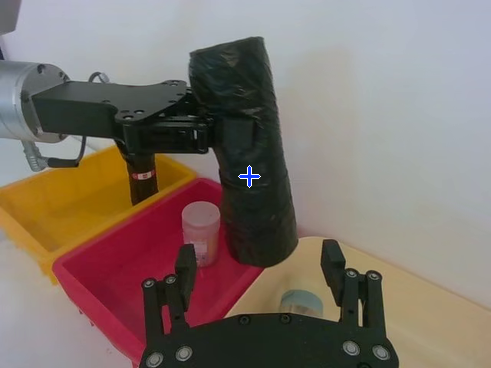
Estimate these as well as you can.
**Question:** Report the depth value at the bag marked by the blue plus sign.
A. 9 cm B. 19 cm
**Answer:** B

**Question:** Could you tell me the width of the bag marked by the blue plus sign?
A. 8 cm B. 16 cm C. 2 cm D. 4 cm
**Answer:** D

